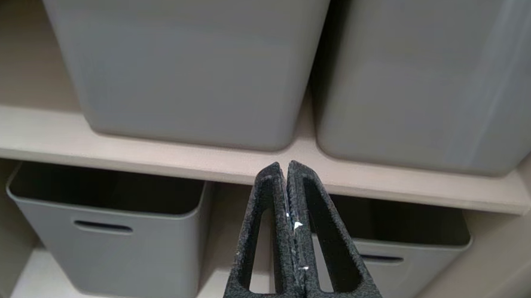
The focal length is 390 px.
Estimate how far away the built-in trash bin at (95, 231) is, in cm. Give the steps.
True size ≈ 24.1 cm
Opposite edges: (31, 224), (204, 243)
Apparent size = √((204 − 31)² + (243 − 224)²) = 174 px
Distance = focal length × true size ÷ apparent size = 390 × 24.1 ÷ 174 = 54.0 cm
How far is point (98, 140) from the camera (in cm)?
42.9
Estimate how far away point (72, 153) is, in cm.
41.3
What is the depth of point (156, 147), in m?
0.43
